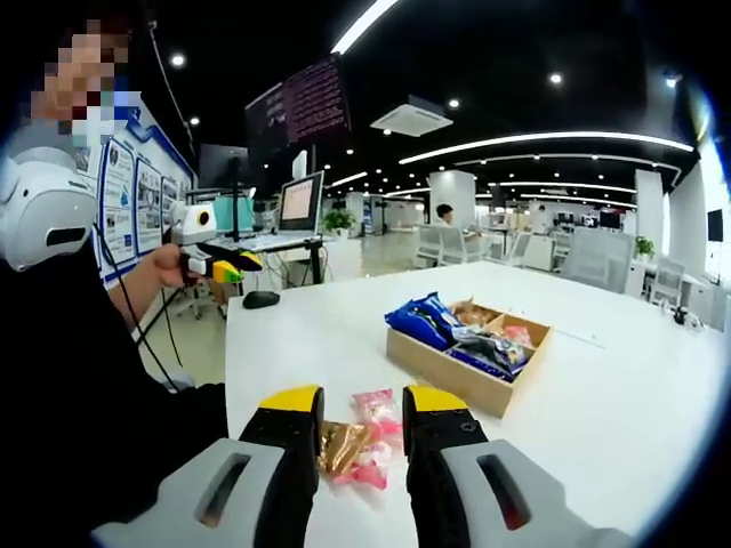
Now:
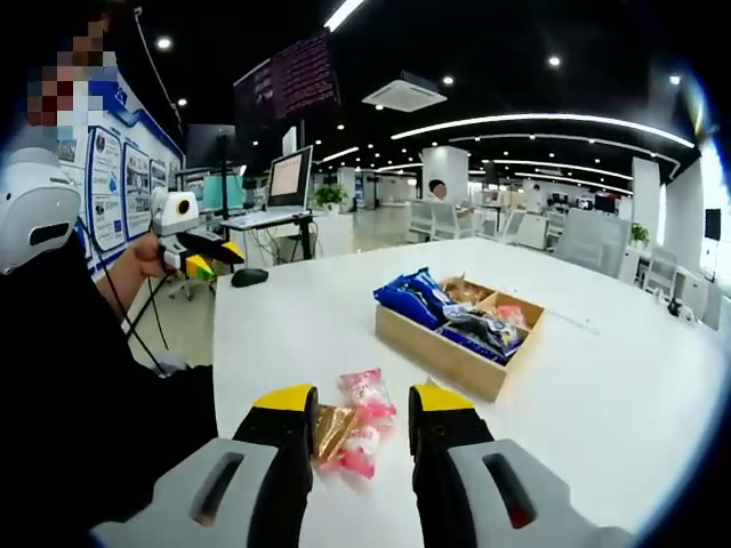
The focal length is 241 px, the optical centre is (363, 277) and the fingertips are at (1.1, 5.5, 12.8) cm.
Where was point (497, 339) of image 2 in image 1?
[504, 358]
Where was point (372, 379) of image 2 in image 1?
[384, 398]
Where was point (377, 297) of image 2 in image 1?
[388, 321]
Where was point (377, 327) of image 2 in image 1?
[388, 349]
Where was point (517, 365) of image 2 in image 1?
[524, 382]
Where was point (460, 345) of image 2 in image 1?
[469, 365]
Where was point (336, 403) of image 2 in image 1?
[349, 421]
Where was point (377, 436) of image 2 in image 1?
[389, 450]
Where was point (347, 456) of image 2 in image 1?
[360, 469]
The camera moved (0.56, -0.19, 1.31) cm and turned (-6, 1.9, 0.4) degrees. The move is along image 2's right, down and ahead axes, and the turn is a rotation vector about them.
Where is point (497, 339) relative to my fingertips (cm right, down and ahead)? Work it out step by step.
Same point in image 1: (504, 358)
Lens distortion: too large to triangulate
Depth: about 21.9 cm
Right of the camera: about 14.0 cm
Down from the camera: about 6.5 cm
Offset = (right, down, depth) - fingertips = (14.0, 6.5, 21.9) - (1.1, 5.5, 12.8) = (12.9, 1.0, 9.1) cm
If I closed now, would that point be between the fingertips? no
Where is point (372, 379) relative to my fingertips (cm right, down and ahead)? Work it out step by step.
Same point in image 1: (384, 398)
Lens distortion: too large to triangulate
Depth: about 23.5 cm
Right of the camera: about 1.0 cm
Down from the camera: about 10.6 cm
Offset = (right, down, depth) - fingertips = (1.0, 10.6, 23.5) - (1.1, 5.5, 12.8) = (-0.1, 5.1, 10.7) cm
If I closed now, would that point be between the fingertips? no
